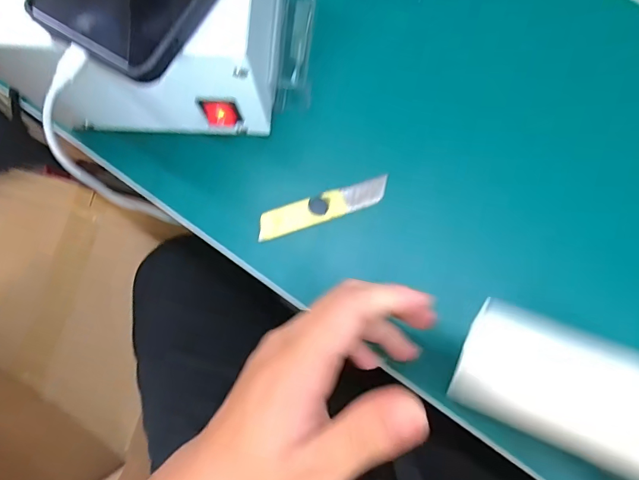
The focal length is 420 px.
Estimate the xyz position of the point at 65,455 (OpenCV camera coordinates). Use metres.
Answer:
(-0.285, 0.241, 0.475)

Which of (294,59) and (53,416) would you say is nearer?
(294,59)

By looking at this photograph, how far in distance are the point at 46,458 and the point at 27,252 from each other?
0.963ft

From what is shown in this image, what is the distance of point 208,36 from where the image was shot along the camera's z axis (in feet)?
0.971

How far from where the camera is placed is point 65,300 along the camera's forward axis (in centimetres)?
61.8

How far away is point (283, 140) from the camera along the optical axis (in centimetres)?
33.2

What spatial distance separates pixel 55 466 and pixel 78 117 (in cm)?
37.6

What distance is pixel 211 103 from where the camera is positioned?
0.278 meters

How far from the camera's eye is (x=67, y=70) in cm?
21.0

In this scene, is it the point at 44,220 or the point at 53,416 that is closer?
the point at 53,416

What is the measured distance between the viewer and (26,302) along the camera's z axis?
0.605 meters

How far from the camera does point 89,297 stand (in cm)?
62.5

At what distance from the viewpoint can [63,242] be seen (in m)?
0.626

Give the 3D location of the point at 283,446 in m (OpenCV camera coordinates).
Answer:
(-0.014, 0.082, 0.169)

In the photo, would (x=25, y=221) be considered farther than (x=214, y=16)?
Yes

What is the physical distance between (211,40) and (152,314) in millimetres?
341

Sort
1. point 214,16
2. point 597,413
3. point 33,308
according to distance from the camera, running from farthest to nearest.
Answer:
point 33,308 → point 214,16 → point 597,413

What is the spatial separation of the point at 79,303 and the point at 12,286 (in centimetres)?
9.1

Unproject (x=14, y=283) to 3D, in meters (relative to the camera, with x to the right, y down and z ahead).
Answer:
(-0.435, 0.062, 0.605)

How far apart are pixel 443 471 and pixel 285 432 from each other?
295 millimetres

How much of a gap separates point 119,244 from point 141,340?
7.71 inches

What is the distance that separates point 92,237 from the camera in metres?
0.635

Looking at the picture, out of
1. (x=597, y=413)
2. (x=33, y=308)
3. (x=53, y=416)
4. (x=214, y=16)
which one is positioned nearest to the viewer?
(x=597, y=413)
